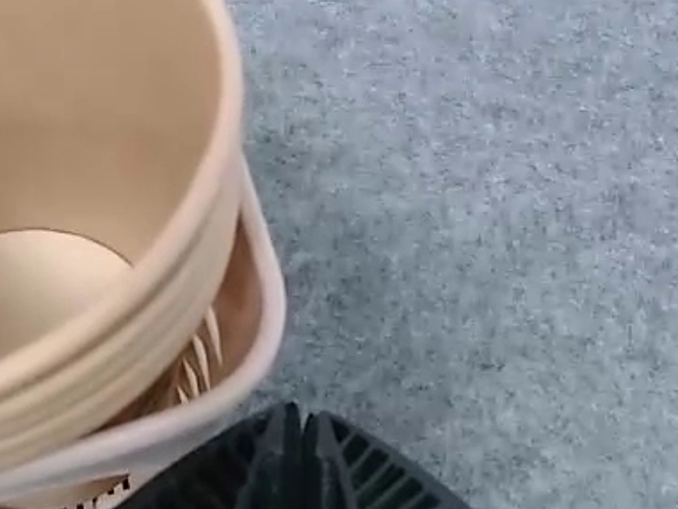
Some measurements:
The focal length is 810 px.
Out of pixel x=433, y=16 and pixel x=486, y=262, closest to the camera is pixel x=486, y=262.
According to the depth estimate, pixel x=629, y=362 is 30.6 cm from the camera.
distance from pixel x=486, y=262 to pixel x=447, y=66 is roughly 9.3 cm
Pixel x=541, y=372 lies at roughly 29.6 cm from the camera.
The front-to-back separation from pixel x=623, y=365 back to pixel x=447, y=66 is 4.7 cm.
